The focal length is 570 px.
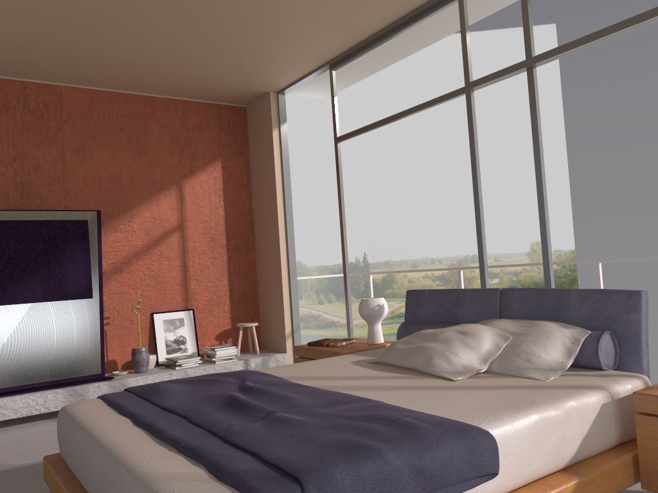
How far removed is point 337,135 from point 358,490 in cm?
433

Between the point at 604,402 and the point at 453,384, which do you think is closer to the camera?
the point at 604,402

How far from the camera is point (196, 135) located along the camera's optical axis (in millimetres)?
6395

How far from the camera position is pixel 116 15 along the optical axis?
14.0ft

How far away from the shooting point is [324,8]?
14.4 ft

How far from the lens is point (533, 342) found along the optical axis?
284 centimetres

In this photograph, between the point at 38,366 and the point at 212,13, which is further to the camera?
the point at 38,366

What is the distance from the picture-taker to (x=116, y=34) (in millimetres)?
4606

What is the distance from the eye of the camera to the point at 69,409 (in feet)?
8.90

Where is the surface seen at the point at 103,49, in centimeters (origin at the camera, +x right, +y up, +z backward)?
(-193, 169, -488)

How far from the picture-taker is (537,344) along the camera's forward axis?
9.24 feet

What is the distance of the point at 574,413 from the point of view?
2.23 meters

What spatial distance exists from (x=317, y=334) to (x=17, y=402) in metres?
18.7

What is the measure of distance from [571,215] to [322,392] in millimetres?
22118

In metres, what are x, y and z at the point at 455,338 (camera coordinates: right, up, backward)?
(0.67, -0.49, -3.01)

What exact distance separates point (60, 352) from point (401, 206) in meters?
18.9

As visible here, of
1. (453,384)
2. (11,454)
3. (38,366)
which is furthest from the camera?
(38,366)

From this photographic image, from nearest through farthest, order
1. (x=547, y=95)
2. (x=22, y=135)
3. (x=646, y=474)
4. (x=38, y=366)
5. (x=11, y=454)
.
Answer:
(x=646, y=474)
(x=11, y=454)
(x=38, y=366)
(x=22, y=135)
(x=547, y=95)

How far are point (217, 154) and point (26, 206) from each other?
2068 millimetres

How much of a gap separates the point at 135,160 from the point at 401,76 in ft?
62.0

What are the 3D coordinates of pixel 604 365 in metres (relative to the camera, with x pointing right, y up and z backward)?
(1.32, -0.57, -2.72)

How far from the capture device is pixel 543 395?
2.32 m

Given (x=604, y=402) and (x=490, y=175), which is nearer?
(x=604, y=402)
